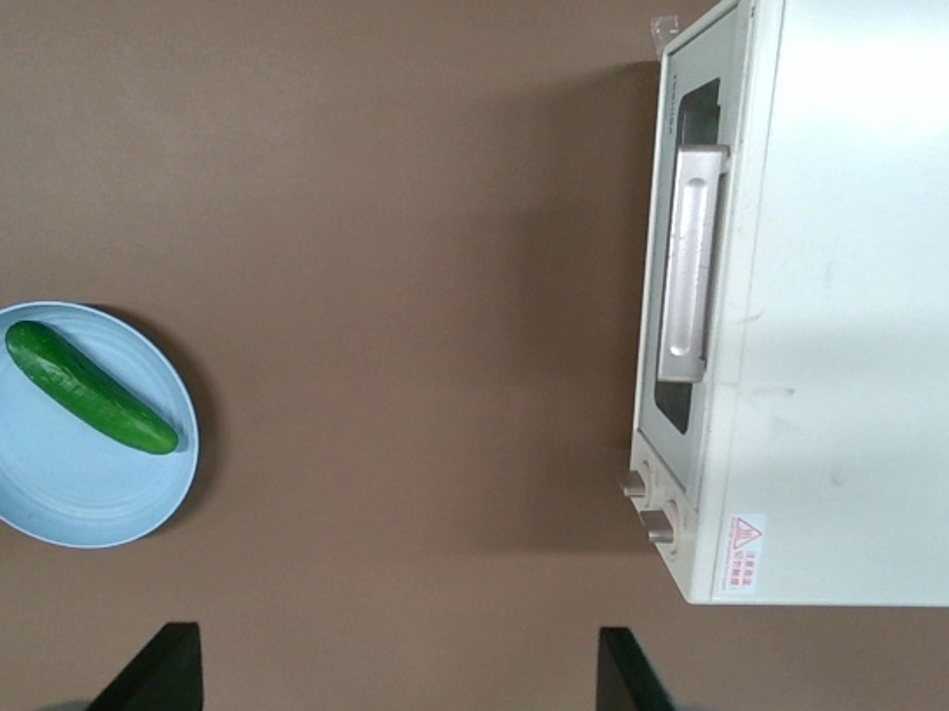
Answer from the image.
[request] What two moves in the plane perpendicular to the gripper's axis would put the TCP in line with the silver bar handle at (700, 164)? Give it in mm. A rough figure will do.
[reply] 142 millimetres right, 151 millimetres up
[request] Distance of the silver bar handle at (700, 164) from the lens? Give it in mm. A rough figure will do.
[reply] 363 millimetres
